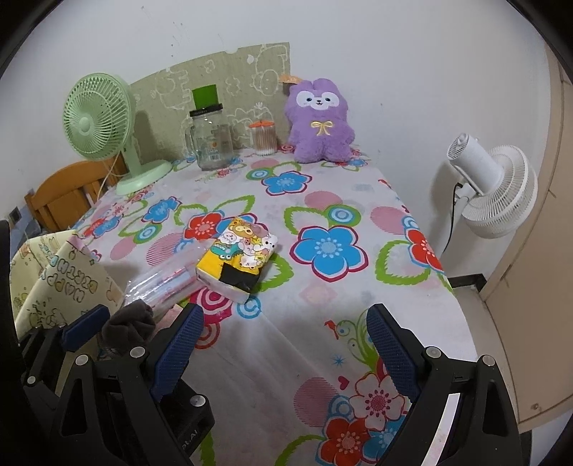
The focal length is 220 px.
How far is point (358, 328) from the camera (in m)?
0.159
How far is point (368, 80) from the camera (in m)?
0.405
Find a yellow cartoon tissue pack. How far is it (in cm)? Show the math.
Position in the image: (231, 266)
Opposite edges: (212, 244), (260, 271)
Size in the image = √((260 - 212)² + (271 - 244)²) = 55 px
True size ≈ 4.9 cm
Distance = focal length × true size / size in the image = 220 × 4.9 / 55 = 19.6 cm
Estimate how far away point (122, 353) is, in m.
0.118
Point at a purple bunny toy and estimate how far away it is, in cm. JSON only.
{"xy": [321, 133], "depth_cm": 38.5}
